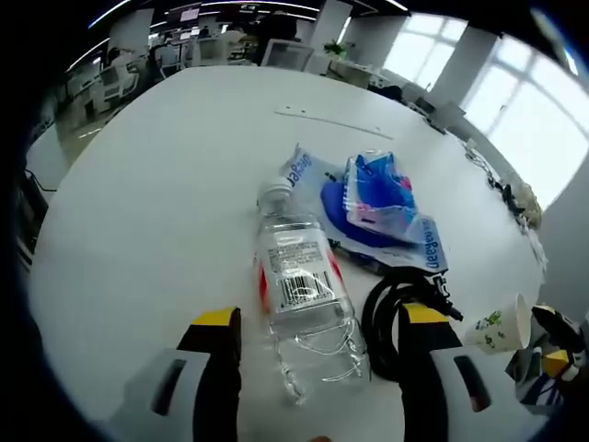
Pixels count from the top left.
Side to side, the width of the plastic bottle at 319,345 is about 4.9cm.
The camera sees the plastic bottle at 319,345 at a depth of 13.4cm.
